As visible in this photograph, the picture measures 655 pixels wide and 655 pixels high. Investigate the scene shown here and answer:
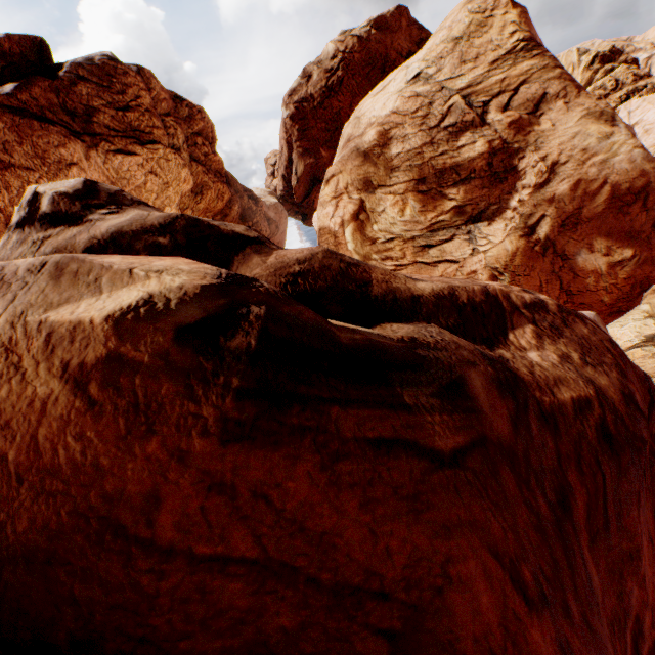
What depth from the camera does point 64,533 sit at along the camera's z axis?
210 centimetres

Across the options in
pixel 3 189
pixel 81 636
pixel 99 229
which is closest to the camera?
pixel 81 636

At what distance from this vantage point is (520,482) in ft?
13.1

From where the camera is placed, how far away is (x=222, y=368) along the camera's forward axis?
2295 millimetres

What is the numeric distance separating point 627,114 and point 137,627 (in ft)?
250

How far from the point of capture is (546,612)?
300cm

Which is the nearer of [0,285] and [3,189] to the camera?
[0,285]

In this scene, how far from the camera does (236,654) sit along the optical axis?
2201 mm

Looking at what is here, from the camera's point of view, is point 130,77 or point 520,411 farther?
point 130,77

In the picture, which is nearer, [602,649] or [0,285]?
[0,285]

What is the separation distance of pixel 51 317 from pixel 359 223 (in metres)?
26.4

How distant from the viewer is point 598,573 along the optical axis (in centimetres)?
419

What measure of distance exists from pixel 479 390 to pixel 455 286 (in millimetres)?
3020

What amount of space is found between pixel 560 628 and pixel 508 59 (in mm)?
34290

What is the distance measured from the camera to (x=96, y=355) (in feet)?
7.75

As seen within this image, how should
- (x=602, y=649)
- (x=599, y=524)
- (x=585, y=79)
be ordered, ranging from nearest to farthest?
1. (x=602, y=649)
2. (x=599, y=524)
3. (x=585, y=79)

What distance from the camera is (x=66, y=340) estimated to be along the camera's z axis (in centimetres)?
243

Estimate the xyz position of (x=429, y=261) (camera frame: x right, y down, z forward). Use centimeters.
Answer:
(772, -501, 2484)

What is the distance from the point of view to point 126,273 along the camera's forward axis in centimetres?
282

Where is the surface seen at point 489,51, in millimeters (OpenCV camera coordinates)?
(12785, -21739, 25812)

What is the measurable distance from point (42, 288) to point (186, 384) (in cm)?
158

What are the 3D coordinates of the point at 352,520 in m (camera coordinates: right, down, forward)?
(0.18, 1.35, 2.29)

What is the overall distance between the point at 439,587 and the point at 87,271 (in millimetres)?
3773
